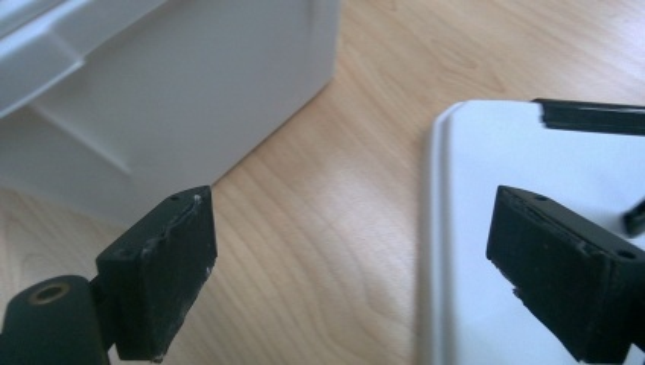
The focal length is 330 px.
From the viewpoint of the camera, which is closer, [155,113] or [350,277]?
[155,113]

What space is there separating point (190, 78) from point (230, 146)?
0.187ft

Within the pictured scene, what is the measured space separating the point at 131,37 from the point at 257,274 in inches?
4.87

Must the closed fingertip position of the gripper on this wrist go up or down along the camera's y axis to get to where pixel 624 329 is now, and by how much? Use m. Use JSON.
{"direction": "down", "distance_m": 0.021}

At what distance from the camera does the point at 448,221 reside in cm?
16.2

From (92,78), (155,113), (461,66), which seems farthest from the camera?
(461,66)

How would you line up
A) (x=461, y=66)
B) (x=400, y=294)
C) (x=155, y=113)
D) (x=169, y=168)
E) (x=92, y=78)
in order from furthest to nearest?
(x=461, y=66)
(x=400, y=294)
(x=169, y=168)
(x=155, y=113)
(x=92, y=78)

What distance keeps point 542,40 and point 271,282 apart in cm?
24.4

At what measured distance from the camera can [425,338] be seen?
162 mm

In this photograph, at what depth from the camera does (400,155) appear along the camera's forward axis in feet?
0.657

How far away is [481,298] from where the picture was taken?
149 mm

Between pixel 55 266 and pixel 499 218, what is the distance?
0.712ft

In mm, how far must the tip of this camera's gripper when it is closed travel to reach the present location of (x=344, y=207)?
77

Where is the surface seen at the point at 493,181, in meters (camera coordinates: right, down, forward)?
(0.087, 0.000, 0.167)

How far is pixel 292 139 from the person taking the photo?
0.206m

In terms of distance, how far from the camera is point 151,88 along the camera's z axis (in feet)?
0.370

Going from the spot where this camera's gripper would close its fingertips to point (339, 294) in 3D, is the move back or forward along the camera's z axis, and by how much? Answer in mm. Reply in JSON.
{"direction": "forward", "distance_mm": 59}

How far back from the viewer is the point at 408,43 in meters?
0.232

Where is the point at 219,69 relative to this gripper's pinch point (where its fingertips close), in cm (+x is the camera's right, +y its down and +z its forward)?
(-5.0, -5.2, 2.0)

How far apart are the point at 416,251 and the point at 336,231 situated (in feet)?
0.144

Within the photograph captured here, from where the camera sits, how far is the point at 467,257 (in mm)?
155

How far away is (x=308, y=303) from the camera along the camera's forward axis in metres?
0.170

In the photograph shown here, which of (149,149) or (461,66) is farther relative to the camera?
(461,66)

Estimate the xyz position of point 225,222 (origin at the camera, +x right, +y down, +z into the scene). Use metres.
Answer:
(-0.054, 0.023, 0.187)

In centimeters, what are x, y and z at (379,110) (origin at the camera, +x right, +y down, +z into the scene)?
(3.7, -4.6, 21.3)

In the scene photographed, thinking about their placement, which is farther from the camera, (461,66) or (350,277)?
(461,66)

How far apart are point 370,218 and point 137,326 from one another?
13.8 cm
